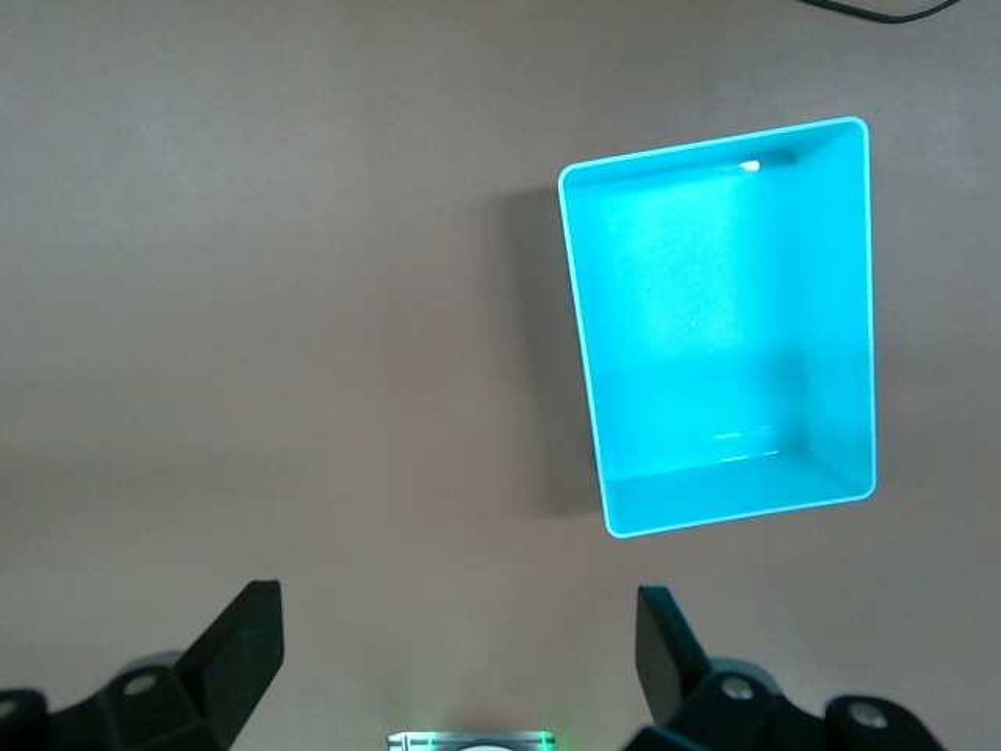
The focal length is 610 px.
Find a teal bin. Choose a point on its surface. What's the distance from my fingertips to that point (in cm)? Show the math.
Where the fingertips would meet: pixel (464, 598), depth ≈ 16.4 cm
Teal bin: pixel (721, 254), depth ≈ 57.9 cm
Ahead = object depth - fingertip depth = 57.9 - 16.4 = 41.5 cm
Right of the fingertips ≈ 21.9 cm
Down from the fingertips ≈ -17.8 cm
Distance = sqrt(ahead^2 + right^2 + down^2) = sqrt(41.5^2 + 21.9^2 + (-17.8)^2) = 50.2 cm
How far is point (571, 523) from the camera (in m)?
0.644
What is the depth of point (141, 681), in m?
0.105
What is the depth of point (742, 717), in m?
0.097
